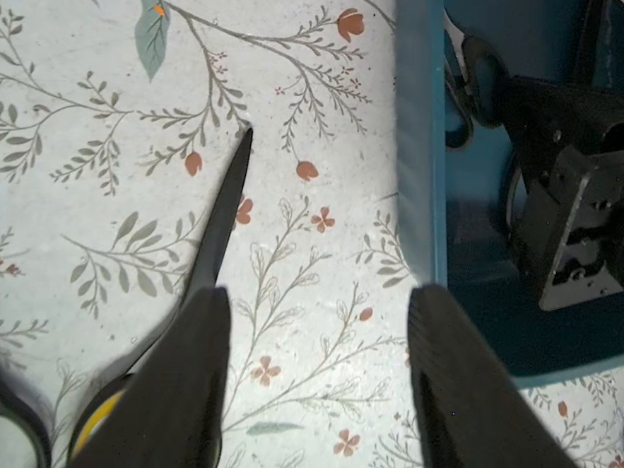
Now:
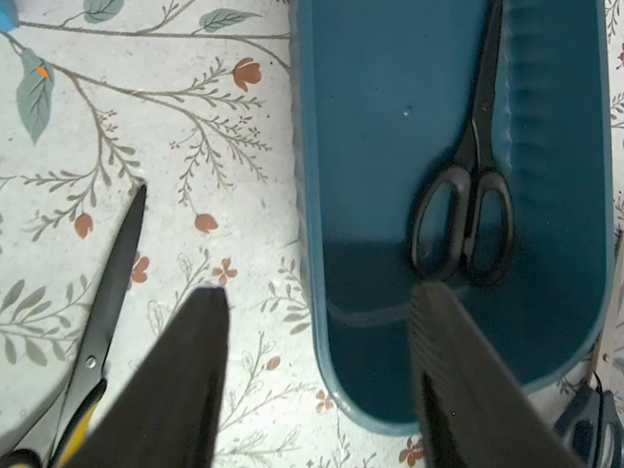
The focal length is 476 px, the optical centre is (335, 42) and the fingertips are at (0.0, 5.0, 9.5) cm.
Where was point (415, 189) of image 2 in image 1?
[510, 153]
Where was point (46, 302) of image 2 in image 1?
[157, 235]
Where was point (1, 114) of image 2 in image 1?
[120, 50]
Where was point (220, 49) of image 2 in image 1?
out of view
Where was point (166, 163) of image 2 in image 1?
[271, 108]
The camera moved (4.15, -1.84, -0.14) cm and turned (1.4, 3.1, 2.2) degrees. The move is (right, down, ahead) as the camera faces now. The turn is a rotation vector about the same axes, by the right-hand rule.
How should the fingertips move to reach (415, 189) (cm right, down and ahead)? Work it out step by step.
Match in image 1: (510, 153)
Lens distortion: small
Corrected for the turn = (510, 153) rotated by (-1.4, -3.1, -2.2) degrees = (486, 157)
Parallax in x = 486 - 415 = 71 px
Pixels from centre = 486 - 335 = 151 px
Depth = (focal length * move right - pixels from centre * move ahead) / parallax = (476 * 4.15 - 151 * (-0.14)) / 71 = (1975.4 - (-21.14)) / 71 = 1996.54 / 71 = 28.1 cm
Right of the camera: about 4.8 cm
Down from the camera: about 8.2 cm
From the fingertips = (right, down, depth) - fingertips = (4.8, 8.2, 28.1) - (0.0, 5.0, 9.5) = (4.8, 3.2, 18.6) cm
Would the fingertips close on that exact spot? no
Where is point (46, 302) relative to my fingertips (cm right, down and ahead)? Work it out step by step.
Match in image 1: (157, 235)
Lens distortion: small
Corrected for the turn = (157, 235) rotated by (-1.4, -3.1, -2.2) degrees = (133, 261)
Parallax in x = 133 - 46 = 87 px
Pixels from centre = 133 - 335 = -202 px
Depth = (focal length * move right - pixels from centre * move ahead) / parallax = (476 * 4.15 - (-202) * (-0.14)) / 87 = (1975.4 - 28.28) / 87 = 1947.12 / 87 = 22.4 cm
Right of the camera: about -13.6 cm
Down from the camera: about 11.5 cm
From the fingertips = (right, down, depth) - fingertips = (-13.6, 11.5, 22.4) - (0.0, 5.0, 9.5) = (-13.6, 6.5, 12.9) cm
Would the fingertips close on that exact spot? no
